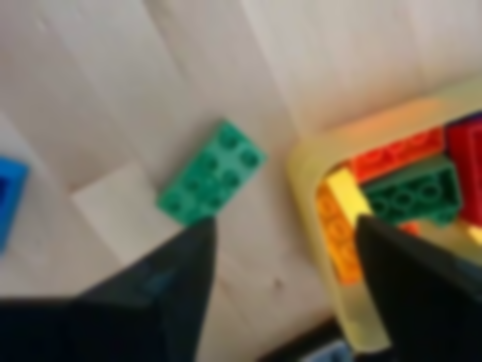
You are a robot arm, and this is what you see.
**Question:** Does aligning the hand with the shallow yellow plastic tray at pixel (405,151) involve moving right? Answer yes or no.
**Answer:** yes

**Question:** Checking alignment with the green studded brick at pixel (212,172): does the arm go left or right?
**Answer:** left

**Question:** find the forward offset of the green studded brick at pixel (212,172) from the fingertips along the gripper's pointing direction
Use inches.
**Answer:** 3.2

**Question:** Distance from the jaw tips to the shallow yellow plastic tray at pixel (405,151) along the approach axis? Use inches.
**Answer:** 4.3

